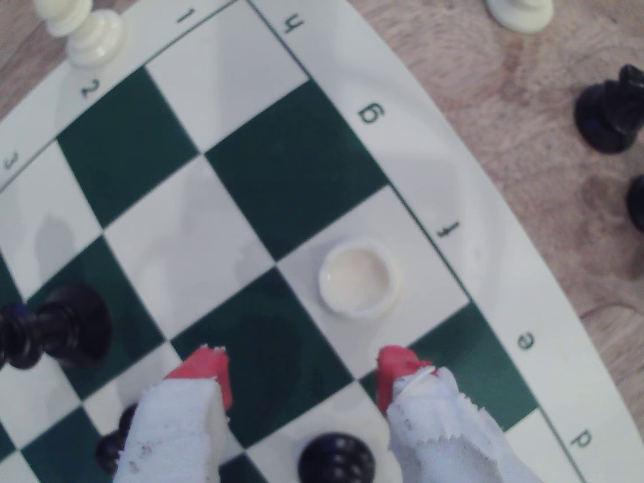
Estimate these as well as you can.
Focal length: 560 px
[request] From this vantage point, how far off is the spot at 18,128? Spell it out.
[reply] six inches
[request] So how far is the spot at 18,128 from the spot at 129,97? Spell it out.
[reply] two inches
[request] How far away from the viewer does the spot at 271,128 sit? Spell it out.
[reply] six inches
